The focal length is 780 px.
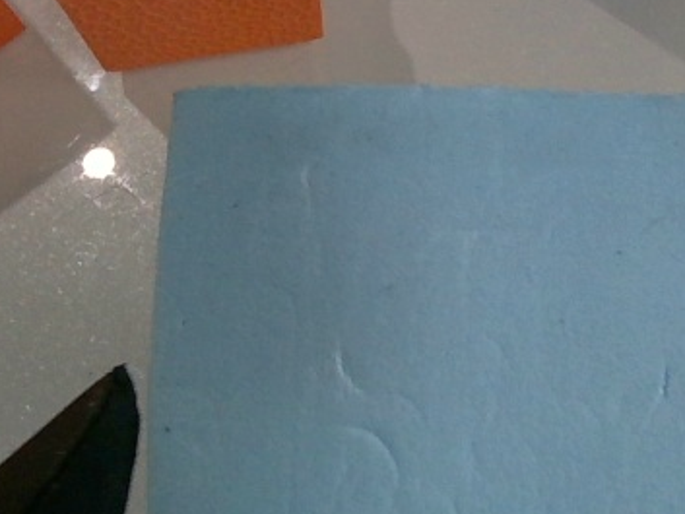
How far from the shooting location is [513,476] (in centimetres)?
6.7

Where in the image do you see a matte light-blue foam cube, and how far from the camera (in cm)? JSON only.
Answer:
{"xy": [480, 379], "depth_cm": 6.9}

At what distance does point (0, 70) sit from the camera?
0.673 ft

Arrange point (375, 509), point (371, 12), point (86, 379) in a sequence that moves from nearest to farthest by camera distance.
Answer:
point (375, 509) < point (86, 379) < point (371, 12)

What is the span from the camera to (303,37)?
0.200m

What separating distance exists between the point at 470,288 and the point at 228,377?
2.3 centimetres

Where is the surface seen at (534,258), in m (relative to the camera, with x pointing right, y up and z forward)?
(0.018, 0.000, 0.071)

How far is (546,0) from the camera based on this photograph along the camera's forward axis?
21.0 cm

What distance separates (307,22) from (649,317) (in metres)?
0.143

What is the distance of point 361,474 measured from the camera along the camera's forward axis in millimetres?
67

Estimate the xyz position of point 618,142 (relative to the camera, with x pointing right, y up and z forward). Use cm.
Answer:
(2.7, 1.1, 7.3)

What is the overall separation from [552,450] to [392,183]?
0.027 meters

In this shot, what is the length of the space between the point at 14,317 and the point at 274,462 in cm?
14.3

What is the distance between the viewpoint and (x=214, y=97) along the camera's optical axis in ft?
0.245

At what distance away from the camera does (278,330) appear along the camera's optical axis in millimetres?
69

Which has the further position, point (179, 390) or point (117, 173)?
point (117, 173)

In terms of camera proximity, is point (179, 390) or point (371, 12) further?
point (371, 12)

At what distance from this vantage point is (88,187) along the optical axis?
198 millimetres
